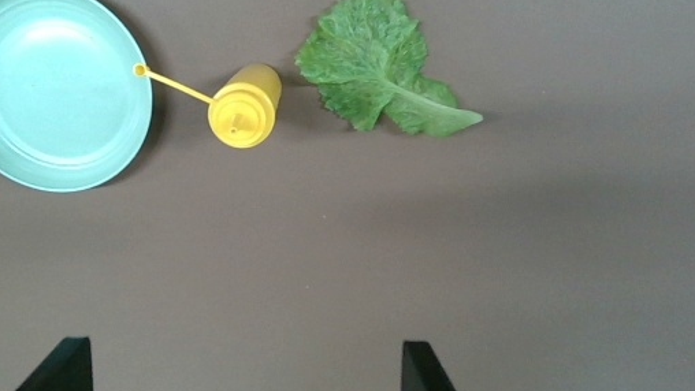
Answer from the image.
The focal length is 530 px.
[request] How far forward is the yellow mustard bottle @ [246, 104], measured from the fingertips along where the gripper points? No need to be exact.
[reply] roughly 8in
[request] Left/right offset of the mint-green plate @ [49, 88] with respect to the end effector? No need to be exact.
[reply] 9in left
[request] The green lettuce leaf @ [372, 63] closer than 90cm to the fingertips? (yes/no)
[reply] yes
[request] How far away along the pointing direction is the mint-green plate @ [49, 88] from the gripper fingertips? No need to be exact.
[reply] roughly 14in
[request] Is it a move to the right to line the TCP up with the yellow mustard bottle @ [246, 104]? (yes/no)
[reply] no
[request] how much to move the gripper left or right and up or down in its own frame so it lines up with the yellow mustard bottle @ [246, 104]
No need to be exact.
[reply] 1in left / 3in up
